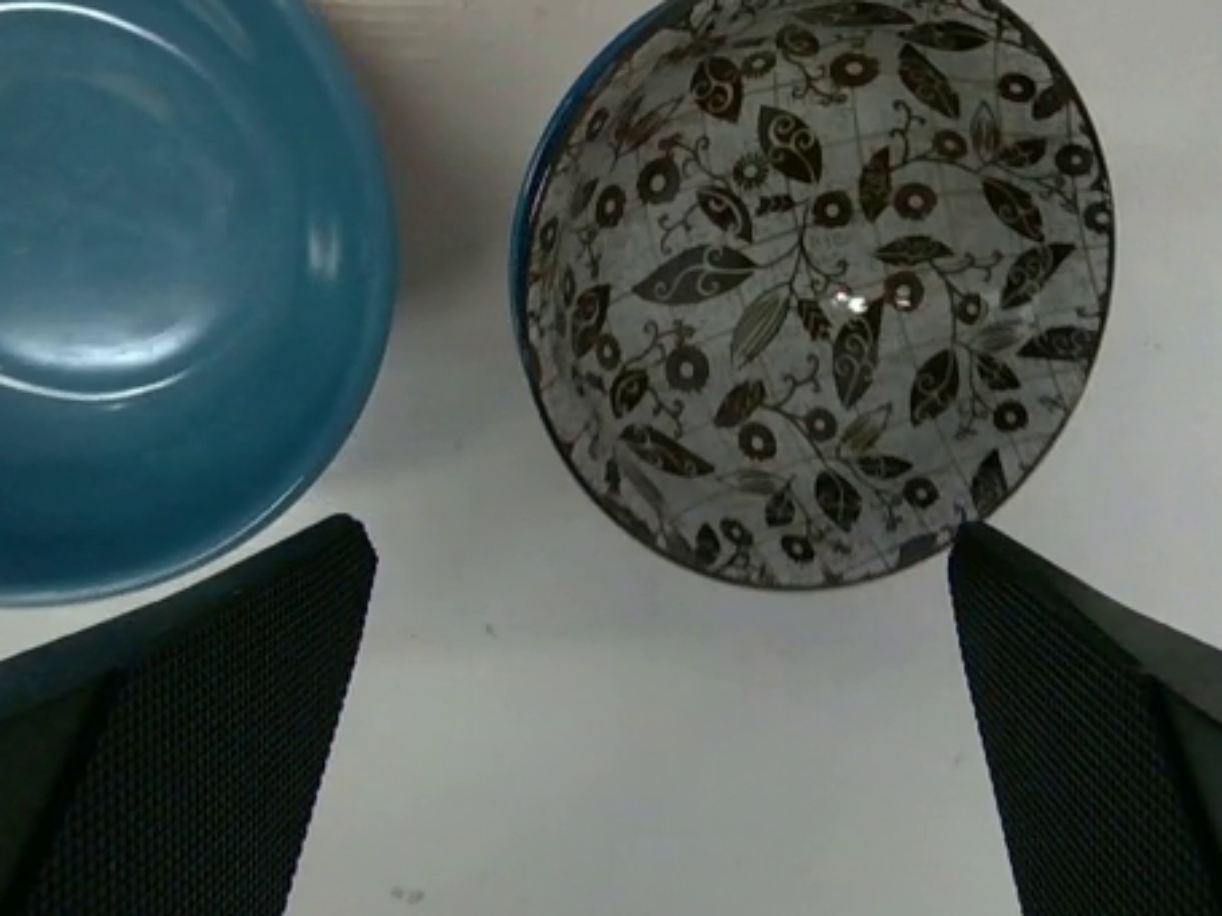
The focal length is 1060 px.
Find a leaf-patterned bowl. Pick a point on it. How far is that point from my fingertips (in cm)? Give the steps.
Where the fingertips would meet: pixel (655, 540), depth: about 14.9 cm
Leaf-patterned bowl: pixel (812, 253), depth: about 23.7 cm
Forward = object depth - fingertip depth = 23.7 - 14.9 = 8.8 cm
Right of the fingertips: about 3.2 cm
Down from the fingertips: about -5.4 cm
Straight-line distance = sqrt(forward^2 + right^2 + down^2) = sqrt(8.8^2 + 3.2^2 + (-5.4)^2) = 10.8 cm
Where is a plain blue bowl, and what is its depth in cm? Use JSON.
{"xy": [119, 240], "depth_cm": 18.8}
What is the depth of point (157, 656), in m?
0.093
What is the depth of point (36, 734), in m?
0.076
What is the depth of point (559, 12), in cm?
23.5
